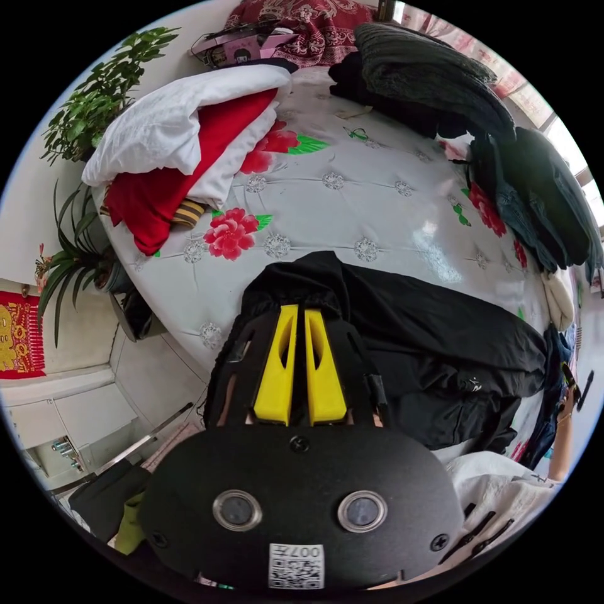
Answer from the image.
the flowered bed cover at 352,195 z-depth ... 23.3 centimeters
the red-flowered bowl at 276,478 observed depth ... not in view
